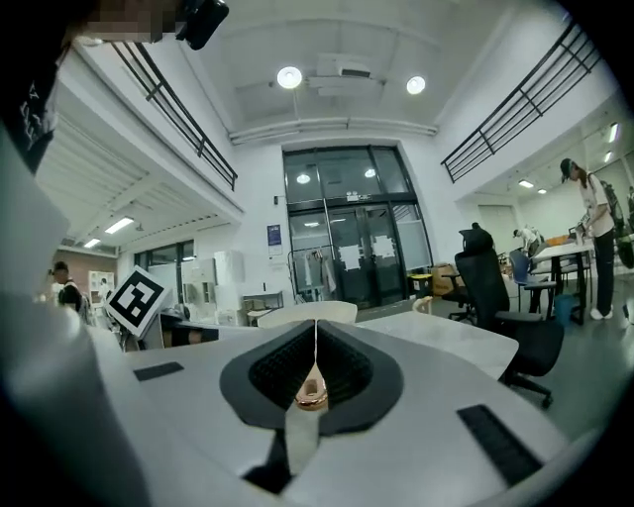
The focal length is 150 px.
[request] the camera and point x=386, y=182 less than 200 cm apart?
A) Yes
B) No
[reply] B
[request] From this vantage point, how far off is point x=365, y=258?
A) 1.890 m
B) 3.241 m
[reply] B
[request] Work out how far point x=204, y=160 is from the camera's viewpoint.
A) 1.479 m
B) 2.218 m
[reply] B
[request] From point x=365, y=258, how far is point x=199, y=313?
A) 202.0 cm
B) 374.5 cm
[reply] B
